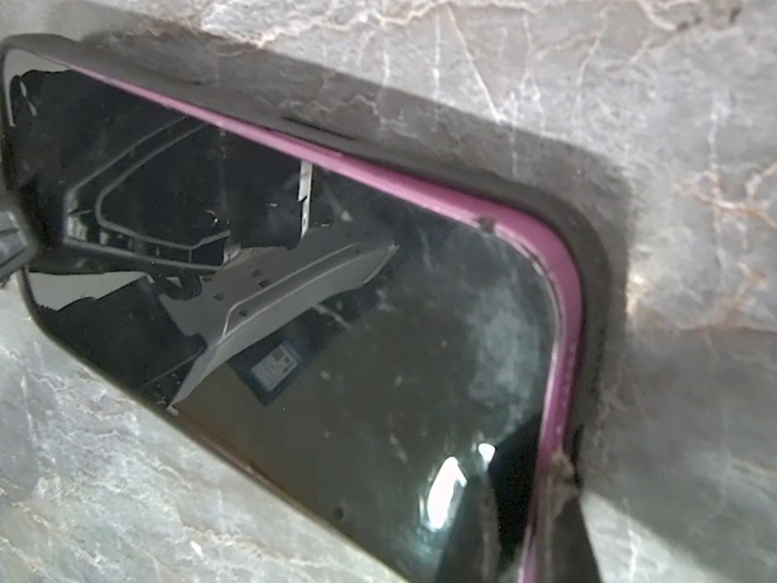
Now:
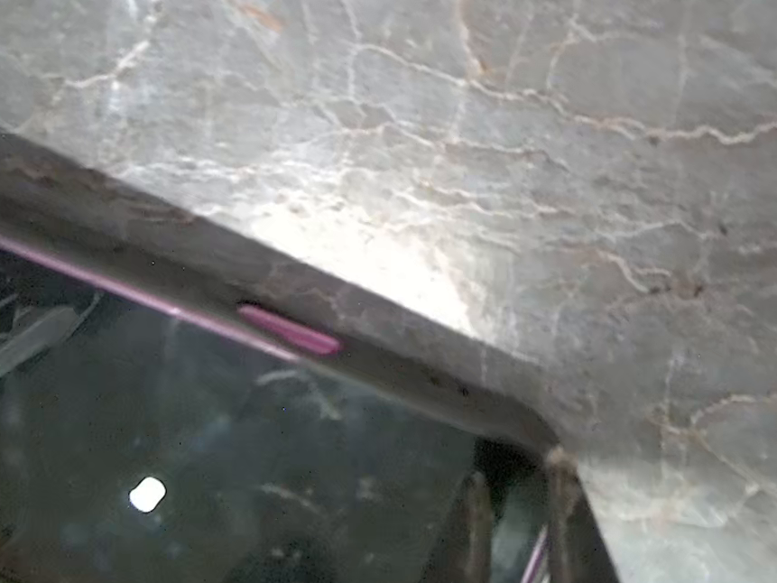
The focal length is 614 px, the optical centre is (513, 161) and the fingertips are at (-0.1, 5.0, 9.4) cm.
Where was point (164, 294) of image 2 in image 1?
[221, 108]
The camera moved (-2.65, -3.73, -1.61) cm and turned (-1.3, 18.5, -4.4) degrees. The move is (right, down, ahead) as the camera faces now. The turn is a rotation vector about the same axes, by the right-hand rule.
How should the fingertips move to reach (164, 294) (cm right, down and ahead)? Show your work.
Same point in image 1: (221, 108)
Lens distortion: small
Without the rotation = (221, 108) rotated by (1.3, -18.5, 4.4) degrees = (-72, 42)
Shift in y = 42 − 294 = -252 px
Pixels from centre = 42 − 161 = -119 px
Depth = (focal length × move down − pixels from centre × move ahead) ÷ shift = (614 × (-3.73) − (-119) × (-1.61)) ÷ (-252) = (-2290.22 − 191.59) ÷ (-252) = -2481.81 ÷ (-252) = 9.8 cm
Right of the camera = (x − centre x) × depth ÷ focal length = (164 − 513) × 9.8 ÷ 614 = -5.6 cm
Down from the camera = (y − centre y) × depth ÷ focal length = (294 − 161) × 9.8 ÷ 614 = 2.1 cm
From the fingertips = (right, down, depth) − fingertips = (-5.6, 2.1, 9.8) − (-0.1, 5.0, 9.4) = (-5.5, -2.9, 0.4) cm
Would closing now pinch that exact spot? no
